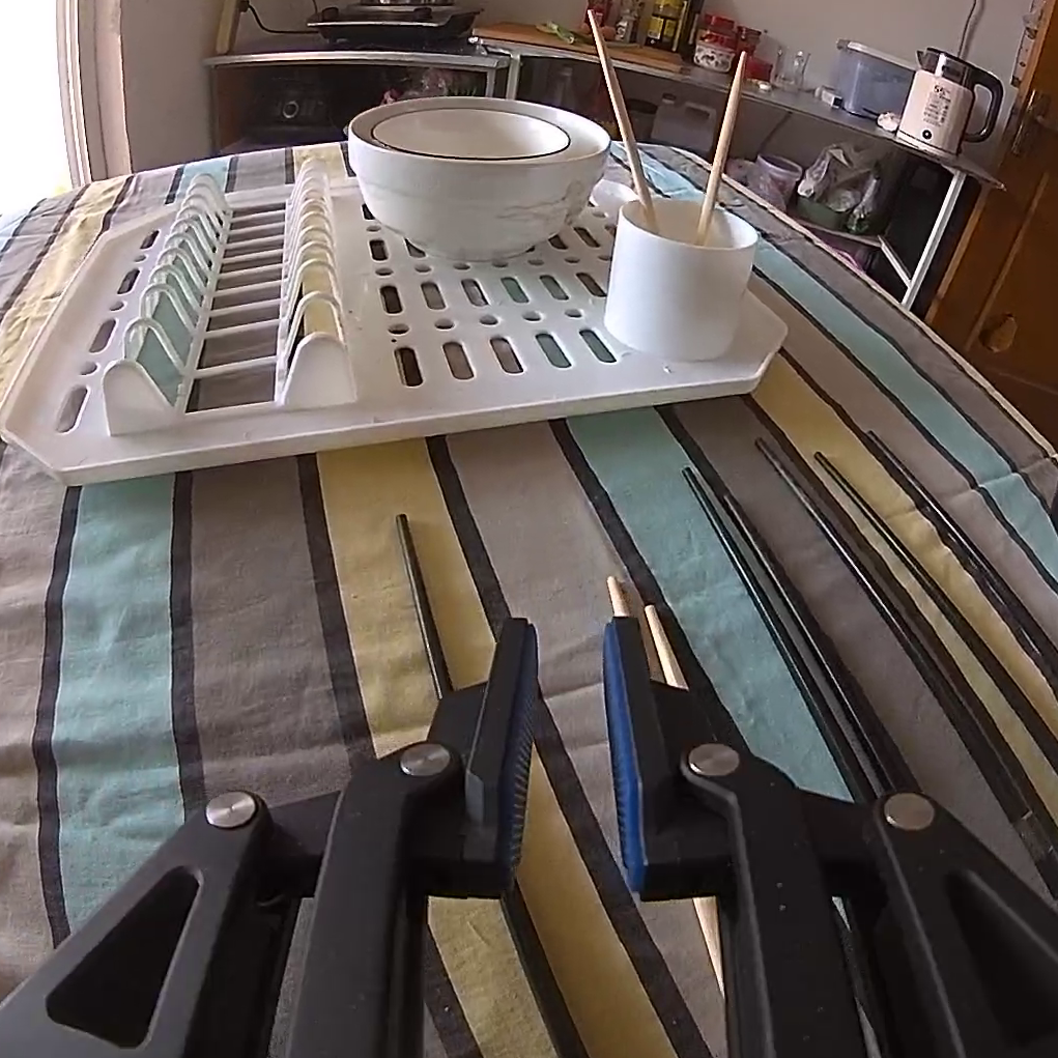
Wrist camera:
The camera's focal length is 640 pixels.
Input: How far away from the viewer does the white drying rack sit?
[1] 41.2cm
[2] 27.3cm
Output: [2] 27.3cm
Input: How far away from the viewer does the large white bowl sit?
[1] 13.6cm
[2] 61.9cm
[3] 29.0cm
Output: [3] 29.0cm
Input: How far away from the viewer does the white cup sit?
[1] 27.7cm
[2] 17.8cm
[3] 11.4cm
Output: [1] 27.7cm
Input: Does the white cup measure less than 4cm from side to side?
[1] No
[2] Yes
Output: [1] No
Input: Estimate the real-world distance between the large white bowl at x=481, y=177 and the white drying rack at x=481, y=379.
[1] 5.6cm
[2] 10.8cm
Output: [2] 10.8cm
